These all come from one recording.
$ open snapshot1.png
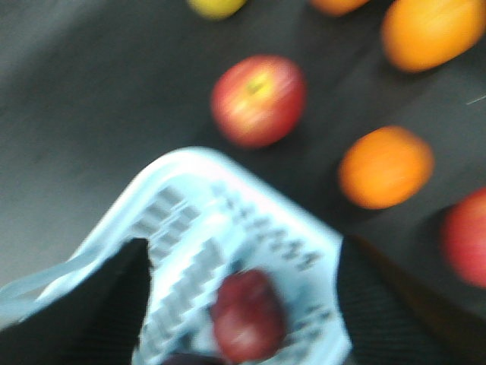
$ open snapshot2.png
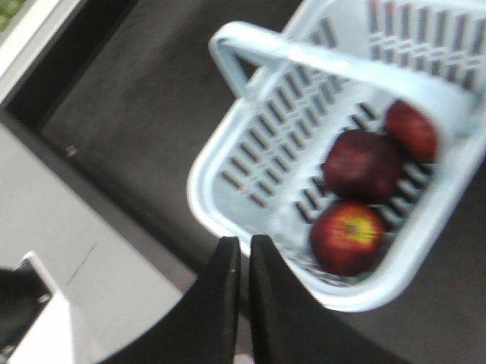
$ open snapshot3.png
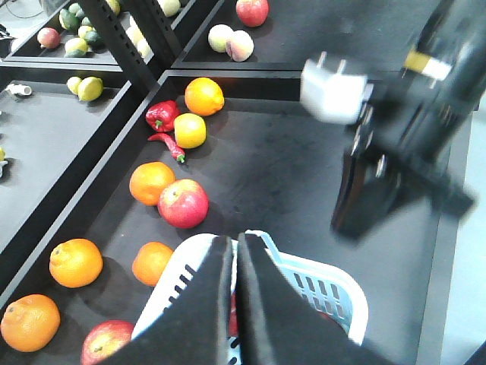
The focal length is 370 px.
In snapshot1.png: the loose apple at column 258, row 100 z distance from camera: 39 centimetres
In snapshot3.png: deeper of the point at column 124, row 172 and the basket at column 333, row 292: the point at column 124, row 172
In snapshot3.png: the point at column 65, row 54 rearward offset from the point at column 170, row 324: 128 centimetres
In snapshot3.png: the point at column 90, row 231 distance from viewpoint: 85 centimetres
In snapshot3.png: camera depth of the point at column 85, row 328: 70 centimetres
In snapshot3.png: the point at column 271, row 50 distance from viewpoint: 105 centimetres
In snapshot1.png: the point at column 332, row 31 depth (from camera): 51 centimetres
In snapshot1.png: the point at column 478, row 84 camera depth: 46 centimetres
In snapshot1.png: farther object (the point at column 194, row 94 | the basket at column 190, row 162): the point at column 194, row 94
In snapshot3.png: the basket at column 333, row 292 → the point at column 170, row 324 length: 47 centimetres
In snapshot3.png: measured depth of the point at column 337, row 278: 47 centimetres
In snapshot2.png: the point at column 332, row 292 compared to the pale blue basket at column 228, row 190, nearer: the point at column 332, row 292
